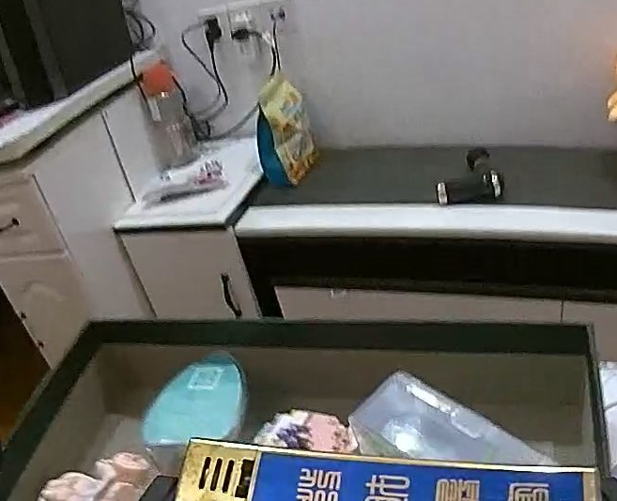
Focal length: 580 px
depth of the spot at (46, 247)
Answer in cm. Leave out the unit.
114.3

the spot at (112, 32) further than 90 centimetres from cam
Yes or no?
Yes

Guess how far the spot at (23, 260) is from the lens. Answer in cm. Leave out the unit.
118.6

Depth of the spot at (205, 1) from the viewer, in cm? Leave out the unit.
130.8

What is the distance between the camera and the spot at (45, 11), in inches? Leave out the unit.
43.2

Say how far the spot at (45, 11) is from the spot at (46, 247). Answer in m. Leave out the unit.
0.512

